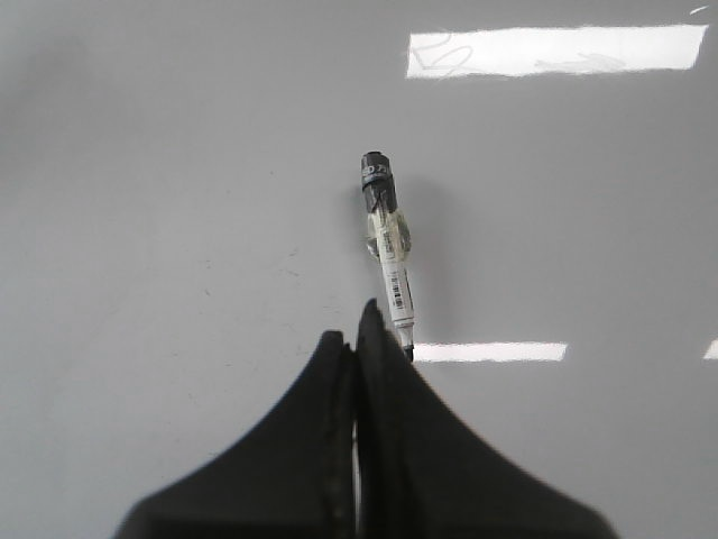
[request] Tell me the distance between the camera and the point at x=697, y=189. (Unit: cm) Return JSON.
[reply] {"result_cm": 39}
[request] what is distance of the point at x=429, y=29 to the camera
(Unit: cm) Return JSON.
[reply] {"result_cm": 41}
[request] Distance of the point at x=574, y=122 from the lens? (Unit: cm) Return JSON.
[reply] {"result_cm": 40}
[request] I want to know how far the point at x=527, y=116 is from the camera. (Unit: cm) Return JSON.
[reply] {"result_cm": 40}
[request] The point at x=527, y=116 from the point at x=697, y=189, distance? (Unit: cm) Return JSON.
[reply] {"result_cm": 13}
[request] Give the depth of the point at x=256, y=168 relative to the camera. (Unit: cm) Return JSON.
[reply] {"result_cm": 39}
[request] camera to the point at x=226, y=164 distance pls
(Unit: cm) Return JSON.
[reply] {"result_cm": 39}
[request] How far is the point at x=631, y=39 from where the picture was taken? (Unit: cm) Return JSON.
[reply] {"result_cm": 42}
